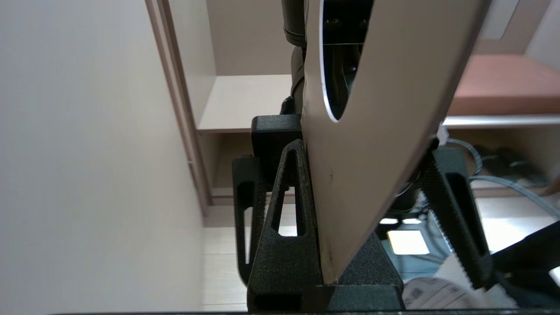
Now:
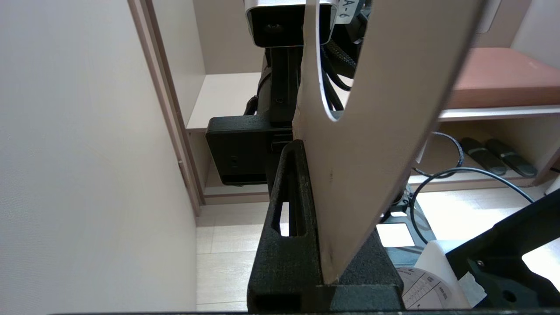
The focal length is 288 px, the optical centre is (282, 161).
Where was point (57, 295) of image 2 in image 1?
[75, 292]
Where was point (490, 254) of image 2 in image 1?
[520, 267]
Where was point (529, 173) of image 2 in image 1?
[540, 182]
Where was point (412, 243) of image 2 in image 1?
[426, 251]
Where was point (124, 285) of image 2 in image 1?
[136, 284]
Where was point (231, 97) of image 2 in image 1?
[241, 99]
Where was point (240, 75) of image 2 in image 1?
[251, 78]
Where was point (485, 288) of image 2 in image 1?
[517, 301]
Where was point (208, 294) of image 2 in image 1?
[214, 295]
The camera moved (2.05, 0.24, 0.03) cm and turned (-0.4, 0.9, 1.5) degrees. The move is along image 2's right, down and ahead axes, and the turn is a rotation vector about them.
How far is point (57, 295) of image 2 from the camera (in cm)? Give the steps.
In image 1: (75, 292)
Lens distortion: small
With the camera's turn undone = (75, 292) rotated by (0.4, -0.9, -1.5) degrees = (72, 297)
Disparity in x = 72 - 57 = 15 px
Pixels from centre = 72 - 282 = -210 px
Depth = (focal length × move right - pixels from centre × move ahead) / disparity = (288 × 2.05 - (-210) × 0.03) / 15 = (590.4 - (-6.3)) / 15 = 596.7 / 15 = 39.8 cm
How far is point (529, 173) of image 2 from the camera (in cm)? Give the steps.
In image 1: (540, 182)
Lens distortion: small
With the camera's turn undone = (540, 182) rotated by (0.4, -0.9, -1.5) degrees = (532, 173)
Disparity in x = 532 - 529 = 3 px, too small to triangulate
Depth by eye ≈ 133.8 cm
